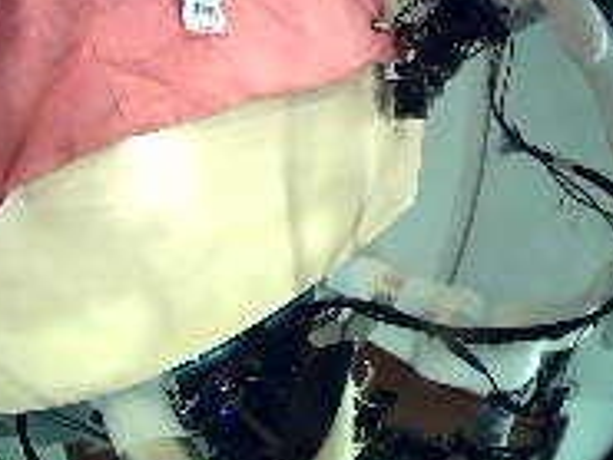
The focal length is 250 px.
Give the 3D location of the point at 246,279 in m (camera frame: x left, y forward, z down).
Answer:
(0.074, 0.324, 0.066)

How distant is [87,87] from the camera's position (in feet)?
0.352

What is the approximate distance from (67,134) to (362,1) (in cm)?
42.7

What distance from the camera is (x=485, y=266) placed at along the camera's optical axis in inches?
44.80

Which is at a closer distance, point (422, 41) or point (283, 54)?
point (283, 54)

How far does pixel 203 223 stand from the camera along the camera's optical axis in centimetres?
24.4

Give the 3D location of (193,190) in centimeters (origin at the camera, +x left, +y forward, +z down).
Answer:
(10.5, 22.0, -3.3)

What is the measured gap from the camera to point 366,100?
382 millimetres

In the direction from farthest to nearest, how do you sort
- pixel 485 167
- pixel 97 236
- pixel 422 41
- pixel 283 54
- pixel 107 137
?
1. pixel 485 167
2. pixel 422 41
3. pixel 283 54
4. pixel 97 236
5. pixel 107 137

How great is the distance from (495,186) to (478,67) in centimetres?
50.2

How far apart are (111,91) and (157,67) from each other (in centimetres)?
4.0

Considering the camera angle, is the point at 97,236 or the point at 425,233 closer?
the point at 97,236

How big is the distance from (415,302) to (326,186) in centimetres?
26.8

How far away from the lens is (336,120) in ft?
1.113

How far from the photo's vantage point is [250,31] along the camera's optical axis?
17.8cm

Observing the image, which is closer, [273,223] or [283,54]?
[283,54]

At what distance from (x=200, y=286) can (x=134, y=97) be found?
0.208m

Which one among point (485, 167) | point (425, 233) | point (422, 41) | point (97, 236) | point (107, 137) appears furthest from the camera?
point (425, 233)

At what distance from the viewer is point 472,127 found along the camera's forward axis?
0.908 metres

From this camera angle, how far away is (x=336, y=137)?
0.353m

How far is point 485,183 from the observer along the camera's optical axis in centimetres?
97.9

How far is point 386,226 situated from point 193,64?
571 millimetres

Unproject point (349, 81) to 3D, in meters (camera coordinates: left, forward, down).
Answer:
(-0.072, 0.330, -0.216)
